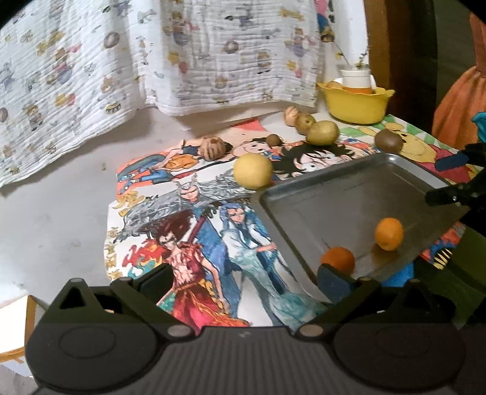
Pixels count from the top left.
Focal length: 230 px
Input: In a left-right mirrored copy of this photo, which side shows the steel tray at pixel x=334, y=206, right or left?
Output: Left.
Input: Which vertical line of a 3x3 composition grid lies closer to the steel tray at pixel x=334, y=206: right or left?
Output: Right.
